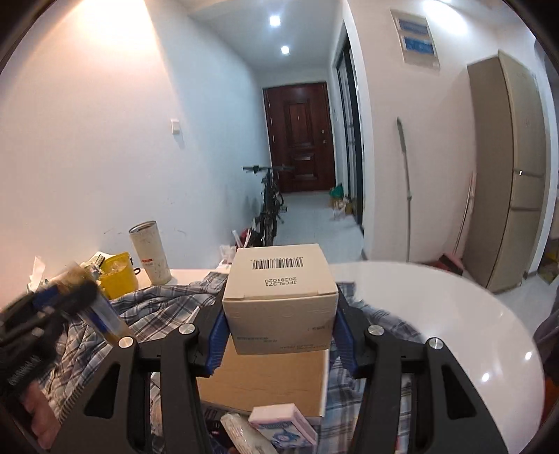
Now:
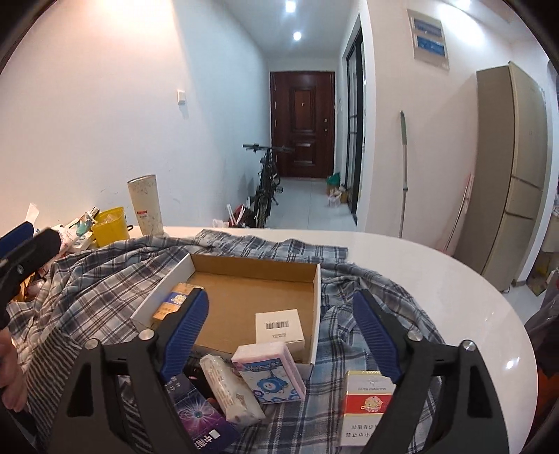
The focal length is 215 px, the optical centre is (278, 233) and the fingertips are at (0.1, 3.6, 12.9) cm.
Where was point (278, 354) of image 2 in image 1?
[288, 418]
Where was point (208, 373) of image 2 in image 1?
[228, 429]
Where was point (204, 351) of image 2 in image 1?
[224, 408]
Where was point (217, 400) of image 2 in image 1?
[238, 451]
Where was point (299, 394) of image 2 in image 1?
[311, 442]
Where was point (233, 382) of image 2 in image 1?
[252, 435]
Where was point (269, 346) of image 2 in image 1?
[280, 410]
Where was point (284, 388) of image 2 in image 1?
[296, 439]
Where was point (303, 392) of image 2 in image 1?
[314, 439]
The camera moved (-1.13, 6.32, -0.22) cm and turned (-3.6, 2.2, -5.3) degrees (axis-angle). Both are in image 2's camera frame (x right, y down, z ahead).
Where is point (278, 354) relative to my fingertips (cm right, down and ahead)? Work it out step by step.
In image 1: (288, 418)
Lens distortion: too large to triangulate
Estimated depth ≈ 16.2 cm
Right of the camera ≈ 0.0 cm
Down from the camera ≈ 10.3 cm
Offset = (right, down, depth) - fingertips = (0.0, 10.3, 16.2) - (0.1, 3.6, 12.9) = (-0.1, 6.7, 3.3) cm
Between the fingers? no
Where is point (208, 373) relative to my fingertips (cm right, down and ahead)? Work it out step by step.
In image 1: (228, 429)
Lens distortion: too large to triangulate
Estimated depth ≈ 16.7 cm
Right of the camera ≈ -6.8 cm
Down from the camera ≈ 13.5 cm
Offset = (right, down, depth) - fingertips = (-6.8, 13.5, 16.7) - (0.1, 3.6, 12.9) = (-6.9, 9.9, 3.8) cm
Between the fingers? no
